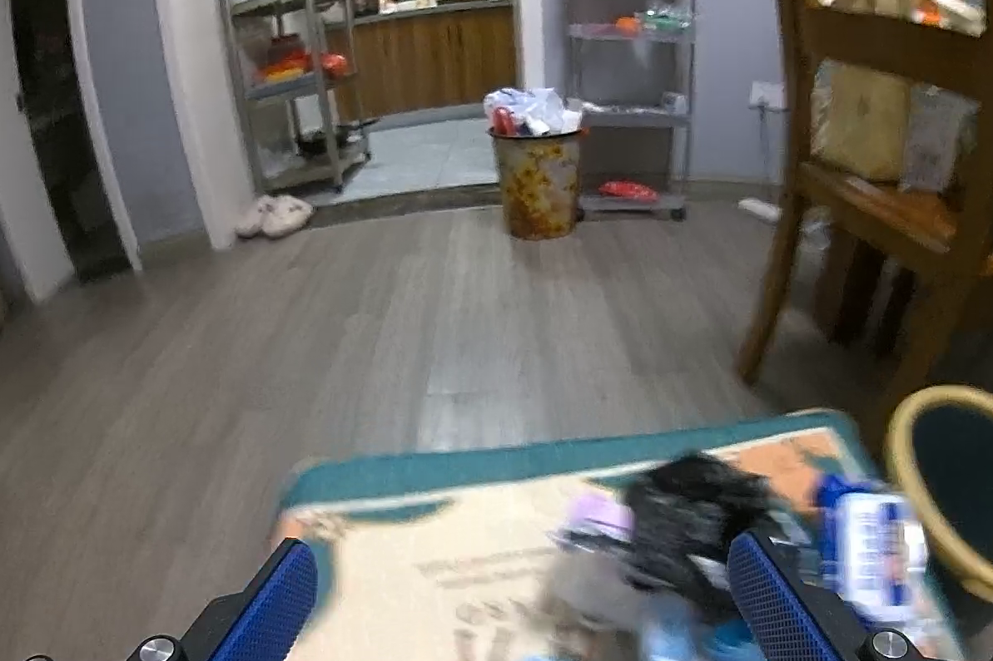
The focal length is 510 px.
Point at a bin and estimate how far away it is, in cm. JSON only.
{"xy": [535, 168], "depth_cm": 118.1}
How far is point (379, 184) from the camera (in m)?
1.881
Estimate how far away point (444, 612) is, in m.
0.324
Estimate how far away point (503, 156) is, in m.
1.198
